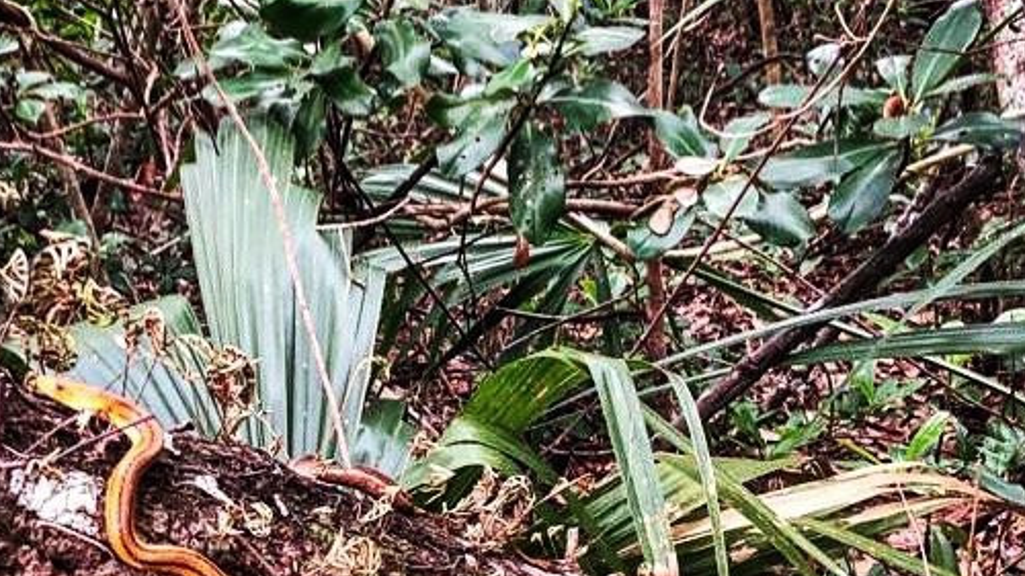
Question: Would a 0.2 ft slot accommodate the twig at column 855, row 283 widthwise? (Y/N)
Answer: Y

